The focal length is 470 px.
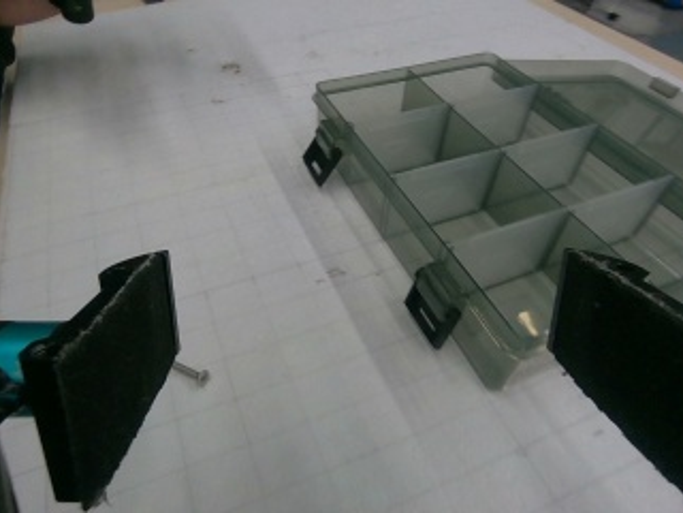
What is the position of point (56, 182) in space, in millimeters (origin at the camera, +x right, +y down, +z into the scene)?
(-176, -45, 274)

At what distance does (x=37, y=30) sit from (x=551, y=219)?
49.0cm

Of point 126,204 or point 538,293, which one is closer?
point 538,293

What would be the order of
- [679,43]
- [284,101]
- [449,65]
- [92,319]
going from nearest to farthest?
[92,319]
[449,65]
[284,101]
[679,43]

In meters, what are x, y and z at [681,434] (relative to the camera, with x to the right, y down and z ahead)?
(0.048, 0.025, 0.069)

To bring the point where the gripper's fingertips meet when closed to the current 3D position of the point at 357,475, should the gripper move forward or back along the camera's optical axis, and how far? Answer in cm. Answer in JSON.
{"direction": "forward", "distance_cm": 5.4}

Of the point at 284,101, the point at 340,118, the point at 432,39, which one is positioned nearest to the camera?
the point at 340,118

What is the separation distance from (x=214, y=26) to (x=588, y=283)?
450 mm

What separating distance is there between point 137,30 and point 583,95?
0.393 metres

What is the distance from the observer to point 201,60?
39.0 cm

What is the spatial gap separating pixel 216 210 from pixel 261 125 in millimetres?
93

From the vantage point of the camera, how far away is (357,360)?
199 millimetres

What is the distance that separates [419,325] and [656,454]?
0.134m

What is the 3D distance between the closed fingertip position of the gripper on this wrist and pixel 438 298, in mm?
85

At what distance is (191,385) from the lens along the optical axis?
0.187 m

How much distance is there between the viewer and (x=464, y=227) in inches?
10.13

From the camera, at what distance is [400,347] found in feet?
0.670

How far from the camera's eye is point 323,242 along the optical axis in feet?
0.810

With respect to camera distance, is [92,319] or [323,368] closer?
[92,319]

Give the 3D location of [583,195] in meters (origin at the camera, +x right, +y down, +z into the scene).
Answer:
(0.142, -0.036, 0.280)

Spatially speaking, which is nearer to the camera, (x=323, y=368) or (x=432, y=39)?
(x=323, y=368)

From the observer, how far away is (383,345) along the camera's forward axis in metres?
0.205

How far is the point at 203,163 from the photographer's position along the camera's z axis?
0.955 feet

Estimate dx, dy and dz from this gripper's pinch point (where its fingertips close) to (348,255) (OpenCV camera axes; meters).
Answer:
(0.002, -0.007, 0.128)

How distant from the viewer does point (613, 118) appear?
33.7cm

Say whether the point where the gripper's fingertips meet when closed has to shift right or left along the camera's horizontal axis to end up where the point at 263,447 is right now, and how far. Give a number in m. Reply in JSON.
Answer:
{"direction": "left", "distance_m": 0.031}

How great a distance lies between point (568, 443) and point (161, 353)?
6.23 inches
